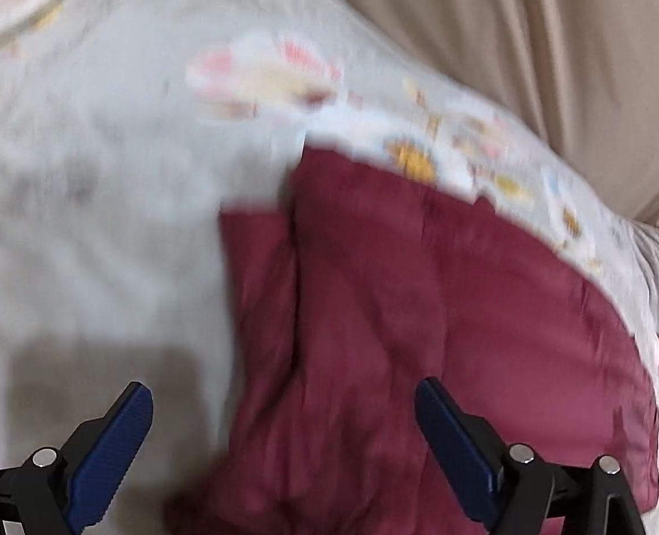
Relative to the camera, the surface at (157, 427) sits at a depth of 12.5 cm.
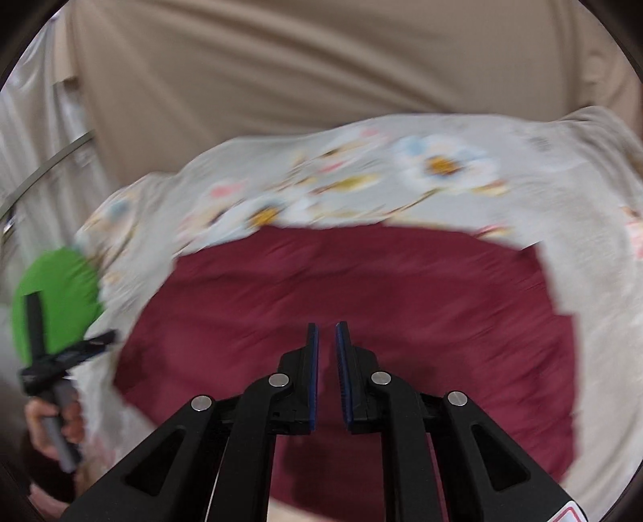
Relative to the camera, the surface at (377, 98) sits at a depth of 41.5 cm.
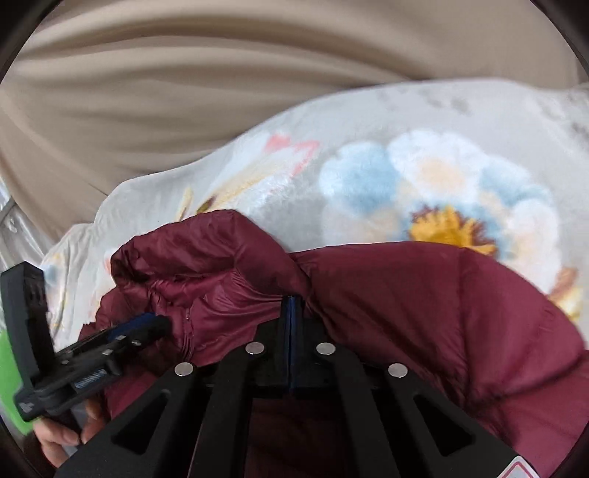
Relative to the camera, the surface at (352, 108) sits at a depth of 20.7 cm.
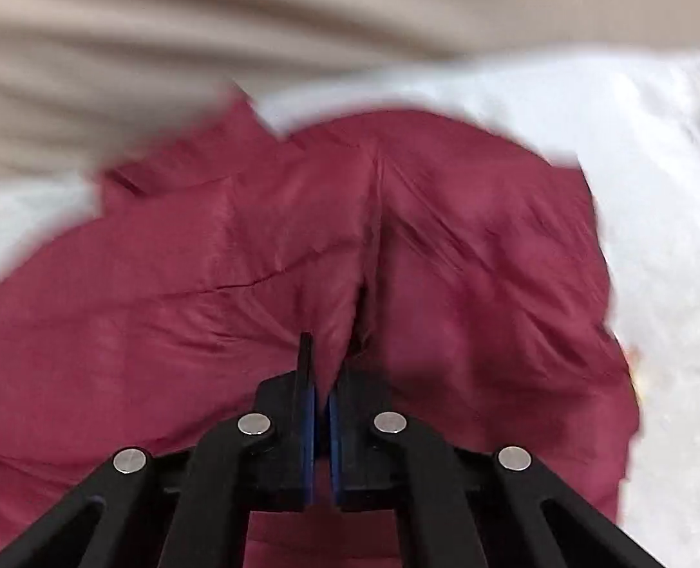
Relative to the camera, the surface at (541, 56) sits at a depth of 25.7 cm.
